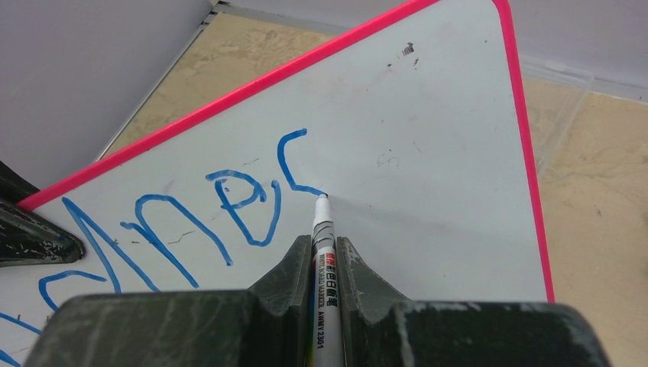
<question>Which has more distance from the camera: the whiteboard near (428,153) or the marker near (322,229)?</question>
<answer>The whiteboard lies farther out.</answer>
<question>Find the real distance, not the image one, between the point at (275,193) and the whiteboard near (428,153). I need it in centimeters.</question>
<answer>Around 8.3 centimeters.</answer>
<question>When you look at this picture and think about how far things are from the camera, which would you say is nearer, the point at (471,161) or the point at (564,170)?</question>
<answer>The point at (471,161) is in front.</answer>
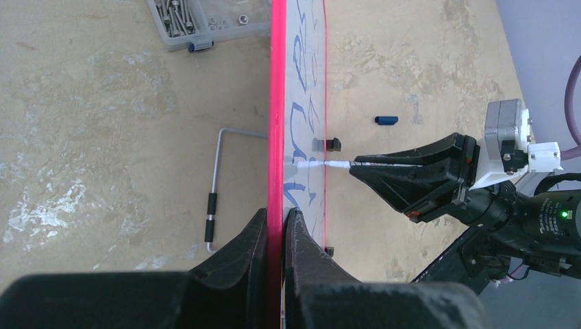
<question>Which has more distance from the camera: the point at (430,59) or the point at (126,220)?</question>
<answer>The point at (430,59) lies farther out.</answer>
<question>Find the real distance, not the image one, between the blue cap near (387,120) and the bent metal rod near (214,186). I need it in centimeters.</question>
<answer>Around 29.2 centimeters.</answer>
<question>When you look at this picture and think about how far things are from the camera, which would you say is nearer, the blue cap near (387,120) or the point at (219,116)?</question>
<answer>The point at (219,116) is in front.</answer>
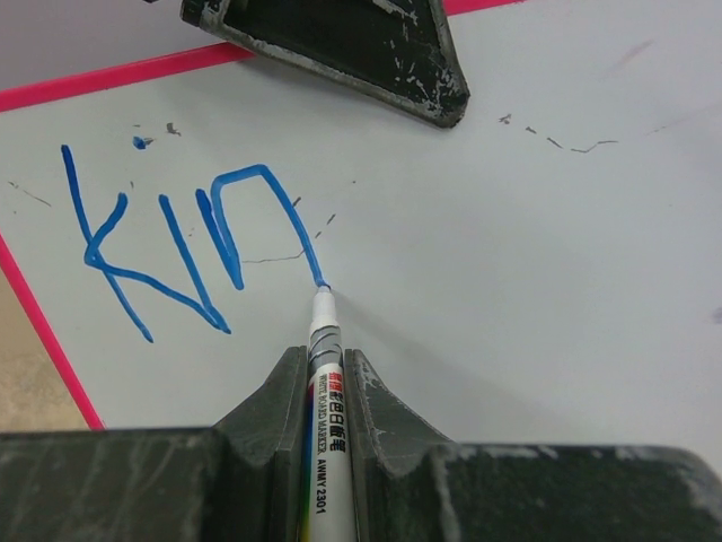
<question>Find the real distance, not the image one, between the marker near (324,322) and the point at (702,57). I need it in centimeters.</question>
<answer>Around 14.7 centimeters.</answer>
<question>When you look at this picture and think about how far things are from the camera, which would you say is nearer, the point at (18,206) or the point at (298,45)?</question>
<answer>The point at (298,45) is in front.</answer>
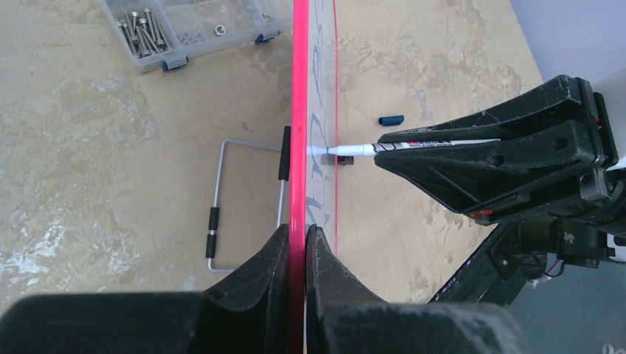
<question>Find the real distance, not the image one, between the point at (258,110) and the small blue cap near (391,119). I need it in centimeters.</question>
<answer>Around 20.3 centimeters.</answer>
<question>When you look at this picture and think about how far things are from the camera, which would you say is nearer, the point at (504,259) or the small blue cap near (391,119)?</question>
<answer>The small blue cap near (391,119) is in front.</answer>
